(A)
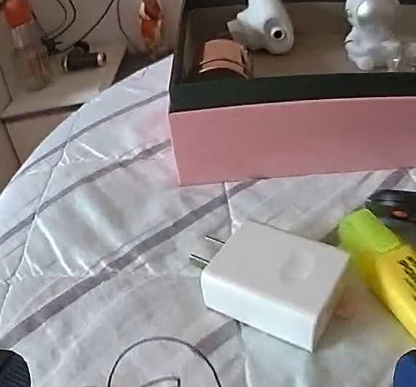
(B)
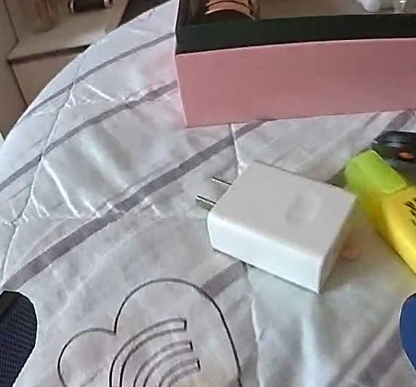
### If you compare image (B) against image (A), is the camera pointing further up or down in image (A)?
up

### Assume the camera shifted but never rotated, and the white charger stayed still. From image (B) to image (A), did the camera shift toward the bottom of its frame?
no

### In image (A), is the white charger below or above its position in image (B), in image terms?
below

